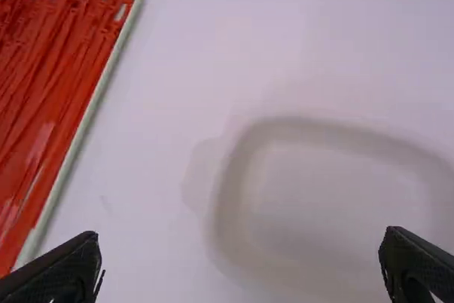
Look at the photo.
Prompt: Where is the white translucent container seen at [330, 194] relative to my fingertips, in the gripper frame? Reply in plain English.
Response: The gripper should go 7.7 cm right, 8.4 cm down and 14.0 cm forward.

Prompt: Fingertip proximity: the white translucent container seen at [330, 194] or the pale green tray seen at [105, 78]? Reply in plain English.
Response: The white translucent container is the closer one.

